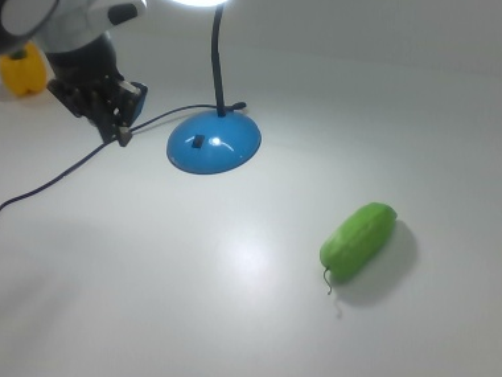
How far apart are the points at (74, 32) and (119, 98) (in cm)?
14.2
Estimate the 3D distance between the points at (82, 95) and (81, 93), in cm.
0.5
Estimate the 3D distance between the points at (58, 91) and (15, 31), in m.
0.231
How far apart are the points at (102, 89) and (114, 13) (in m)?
0.109
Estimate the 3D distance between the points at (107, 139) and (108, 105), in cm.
6.8
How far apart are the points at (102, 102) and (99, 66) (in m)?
0.059
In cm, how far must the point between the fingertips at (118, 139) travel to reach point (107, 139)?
1.3
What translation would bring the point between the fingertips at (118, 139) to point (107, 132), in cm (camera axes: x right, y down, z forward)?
-1.2, -0.9, -0.5
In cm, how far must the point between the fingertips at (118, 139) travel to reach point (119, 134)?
3.1
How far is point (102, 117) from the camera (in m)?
1.001
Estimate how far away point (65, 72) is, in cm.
89.6
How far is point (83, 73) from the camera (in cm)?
89.6
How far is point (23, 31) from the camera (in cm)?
76.2
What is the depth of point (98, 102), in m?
0.948
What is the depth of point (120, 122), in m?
0.977
